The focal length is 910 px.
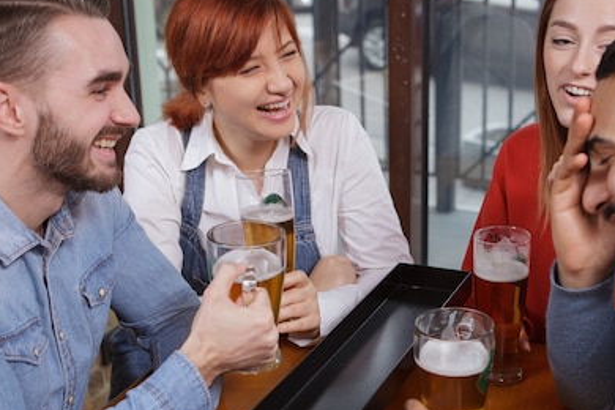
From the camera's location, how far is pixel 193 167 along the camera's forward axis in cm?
203

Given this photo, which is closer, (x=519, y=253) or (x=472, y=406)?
(x=472, y=406)

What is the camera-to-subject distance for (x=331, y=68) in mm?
3187

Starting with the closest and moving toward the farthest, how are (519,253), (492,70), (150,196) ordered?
(519,253) → (150,196) → (492,70)

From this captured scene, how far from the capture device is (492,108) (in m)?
3.06

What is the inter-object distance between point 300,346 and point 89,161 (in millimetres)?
448

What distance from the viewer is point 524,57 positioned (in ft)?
9.52

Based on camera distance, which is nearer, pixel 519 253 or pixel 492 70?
pixel 519 253

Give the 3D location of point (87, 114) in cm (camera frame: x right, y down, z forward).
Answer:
(-33, -13, 139)

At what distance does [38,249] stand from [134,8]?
1.79 m

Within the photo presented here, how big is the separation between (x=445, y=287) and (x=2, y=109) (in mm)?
750

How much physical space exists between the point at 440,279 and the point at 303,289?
23cm

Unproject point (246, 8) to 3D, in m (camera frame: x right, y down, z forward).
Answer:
(-0.13, -0.42, 1.96)

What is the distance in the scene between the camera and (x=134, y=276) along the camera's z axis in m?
1.63

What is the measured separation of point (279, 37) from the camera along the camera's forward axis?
2.01 m

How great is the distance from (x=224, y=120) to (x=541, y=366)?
38.8 inches

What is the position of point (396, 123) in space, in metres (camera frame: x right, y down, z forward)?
(0.26, -0.23, 2.64)

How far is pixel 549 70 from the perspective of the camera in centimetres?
177

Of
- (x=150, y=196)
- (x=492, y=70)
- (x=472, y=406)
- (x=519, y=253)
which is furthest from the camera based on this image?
(x=492, y=70)

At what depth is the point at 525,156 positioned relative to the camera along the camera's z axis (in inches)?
73.5

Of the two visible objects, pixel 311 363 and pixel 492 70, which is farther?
pixel 492 70

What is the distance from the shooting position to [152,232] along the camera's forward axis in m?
1.94

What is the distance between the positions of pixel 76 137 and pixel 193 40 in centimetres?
67
